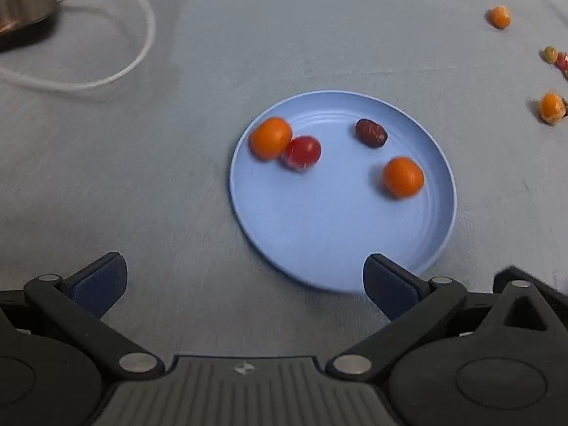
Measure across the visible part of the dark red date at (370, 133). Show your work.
Real span ≈ 3.3 cm
Edges: (355, 123), (384, 143)
Span in pixels = √((384 − 355)² + (143 − 123)²) = 35 px
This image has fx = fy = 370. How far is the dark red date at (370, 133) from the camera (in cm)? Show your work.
Depth = focal length × real span ÷ span in pixels = 370 × 3.3 ÷ 35 = 34.9 cm
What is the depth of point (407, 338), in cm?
6.6
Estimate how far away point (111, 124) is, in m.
0.235
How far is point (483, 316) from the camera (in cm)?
7.8
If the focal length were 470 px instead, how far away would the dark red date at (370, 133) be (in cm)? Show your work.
Depth = focal length × real span ÷ span in pixels = 470 × 3.3 ÷ 35 = 44.3 cm
